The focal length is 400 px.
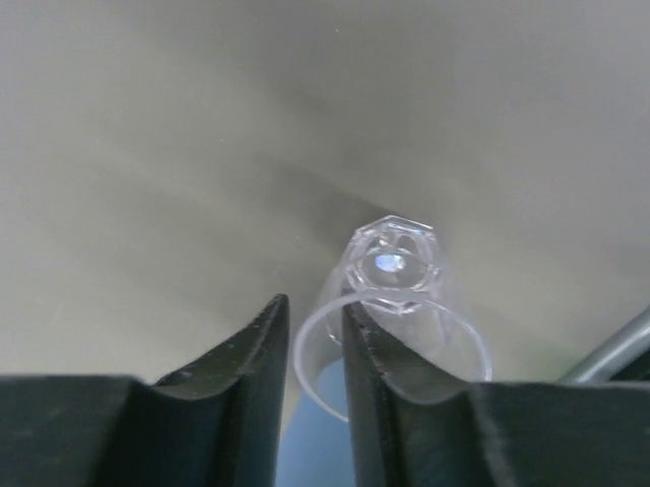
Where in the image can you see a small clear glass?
[396, 274]

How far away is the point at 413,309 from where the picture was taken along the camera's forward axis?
0.641 feet

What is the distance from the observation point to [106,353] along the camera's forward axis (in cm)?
26.9

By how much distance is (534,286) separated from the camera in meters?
0.184

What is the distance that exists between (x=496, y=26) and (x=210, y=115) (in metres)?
0.119

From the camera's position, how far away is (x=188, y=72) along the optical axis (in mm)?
169

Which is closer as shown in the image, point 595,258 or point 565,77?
point 565,77

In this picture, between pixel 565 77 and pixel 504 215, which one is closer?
pixel 565 77

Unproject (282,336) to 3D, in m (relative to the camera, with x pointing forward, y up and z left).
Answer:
(0.119, -0.027, 0.013)

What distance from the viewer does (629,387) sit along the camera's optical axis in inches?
1.36

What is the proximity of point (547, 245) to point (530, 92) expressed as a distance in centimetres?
6.6

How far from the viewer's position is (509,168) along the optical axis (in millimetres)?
162

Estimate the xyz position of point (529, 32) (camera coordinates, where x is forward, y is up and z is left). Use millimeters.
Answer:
(139, 76, -72)

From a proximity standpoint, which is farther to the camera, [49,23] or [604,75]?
[49,23]

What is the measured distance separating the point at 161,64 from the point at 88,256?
0.123 m

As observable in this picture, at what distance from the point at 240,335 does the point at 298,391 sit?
0.163 metres

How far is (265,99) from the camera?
0.551 ft

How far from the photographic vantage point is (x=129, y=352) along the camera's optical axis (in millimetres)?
264
